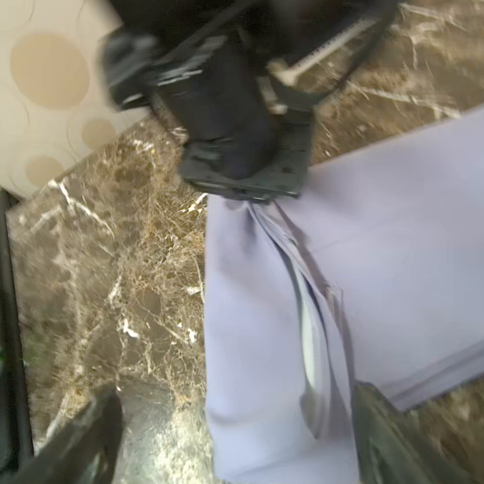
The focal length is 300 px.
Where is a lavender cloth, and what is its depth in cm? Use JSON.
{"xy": [439, 247], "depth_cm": 25.4}
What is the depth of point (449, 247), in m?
0.252
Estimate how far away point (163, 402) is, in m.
0.249
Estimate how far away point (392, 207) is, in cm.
28.4
